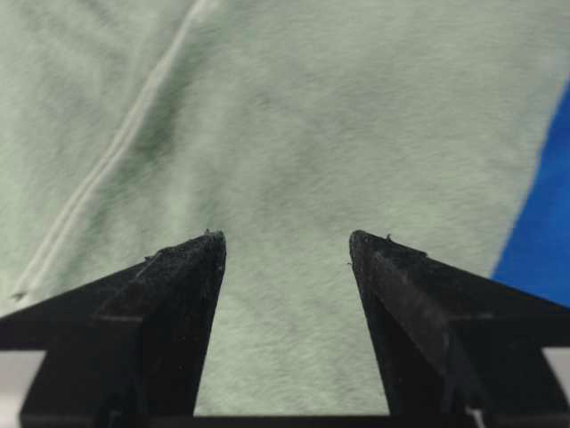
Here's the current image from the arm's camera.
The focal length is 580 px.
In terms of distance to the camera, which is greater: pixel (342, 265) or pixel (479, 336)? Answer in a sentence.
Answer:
Pixel (342, 265) sits farther back.
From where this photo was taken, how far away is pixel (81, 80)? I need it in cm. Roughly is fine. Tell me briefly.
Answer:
Maybe 31 cm.
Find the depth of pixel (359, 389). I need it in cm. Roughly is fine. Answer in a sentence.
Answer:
I'd say 25 cm.
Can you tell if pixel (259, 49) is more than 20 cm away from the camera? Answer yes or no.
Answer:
Yes.
